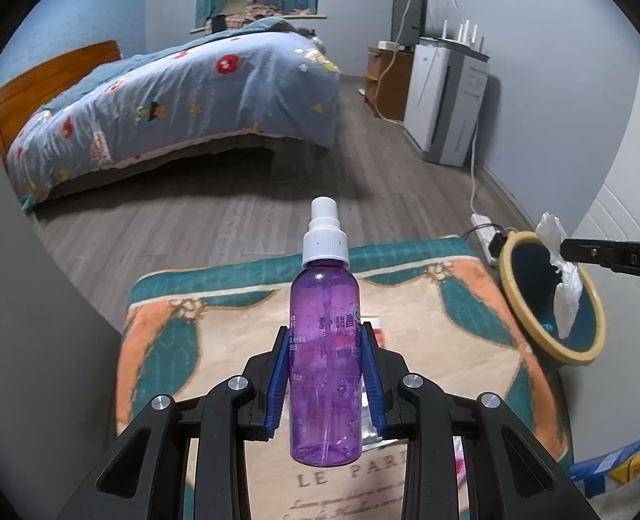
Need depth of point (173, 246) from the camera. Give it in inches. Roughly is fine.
27 inches.
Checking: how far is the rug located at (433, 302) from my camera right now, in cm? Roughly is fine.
30 centimeters.
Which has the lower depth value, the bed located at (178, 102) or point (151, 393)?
Point (151, 393).
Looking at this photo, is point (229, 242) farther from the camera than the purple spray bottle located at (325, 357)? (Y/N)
Y.
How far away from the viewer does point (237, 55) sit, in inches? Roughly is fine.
24 inches.
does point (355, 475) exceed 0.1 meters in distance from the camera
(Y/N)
Y.
